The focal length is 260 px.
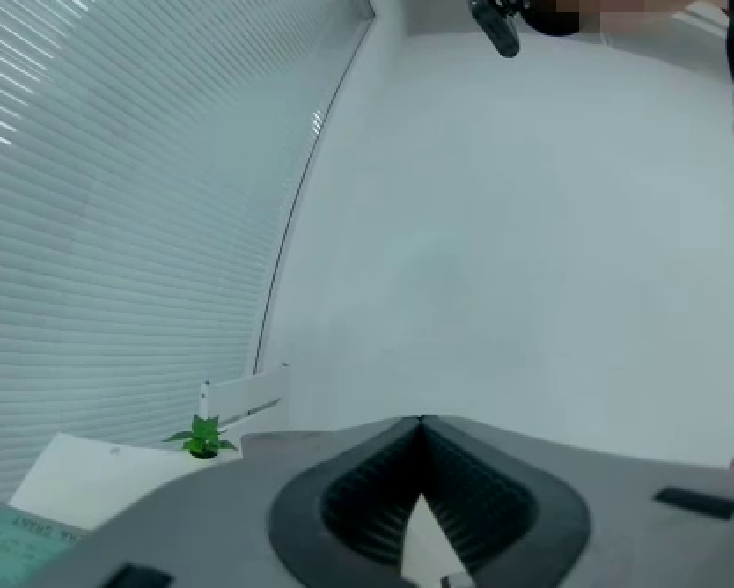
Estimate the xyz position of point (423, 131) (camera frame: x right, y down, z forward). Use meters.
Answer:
(0.222, -0.698, 1.000)

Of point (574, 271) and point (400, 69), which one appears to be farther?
point (400, 69)

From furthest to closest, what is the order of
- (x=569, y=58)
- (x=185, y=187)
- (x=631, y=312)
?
(x=569, y=58) → (x=631, y=312) → (x=185, y=187)

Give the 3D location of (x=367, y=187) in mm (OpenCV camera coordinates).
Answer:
(-8, -447, 1070)

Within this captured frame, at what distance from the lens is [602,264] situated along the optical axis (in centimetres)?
69.0

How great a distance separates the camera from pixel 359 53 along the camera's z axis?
0.861 metres

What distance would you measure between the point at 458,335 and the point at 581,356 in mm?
433

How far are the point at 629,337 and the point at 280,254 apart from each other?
1193 mm

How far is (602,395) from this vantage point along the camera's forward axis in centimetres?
65.2

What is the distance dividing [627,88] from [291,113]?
1.433 meters

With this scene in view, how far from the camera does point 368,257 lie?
103.1 centimetres

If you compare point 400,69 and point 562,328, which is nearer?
point 562,328

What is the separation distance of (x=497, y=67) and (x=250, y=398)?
5.455ft

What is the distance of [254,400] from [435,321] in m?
0.646

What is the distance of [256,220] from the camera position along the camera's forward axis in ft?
2.383

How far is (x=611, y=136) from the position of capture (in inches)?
26.89

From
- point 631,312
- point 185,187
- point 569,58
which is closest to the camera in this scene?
point 185,187

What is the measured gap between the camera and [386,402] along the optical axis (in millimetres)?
945

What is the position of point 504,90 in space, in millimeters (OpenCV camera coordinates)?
(570, -898, 876)

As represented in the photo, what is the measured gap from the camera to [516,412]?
2.508 feet

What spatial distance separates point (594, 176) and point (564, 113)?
0.321 meters

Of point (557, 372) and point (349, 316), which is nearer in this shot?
point (557, 372)

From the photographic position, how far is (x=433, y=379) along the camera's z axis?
2.914ft
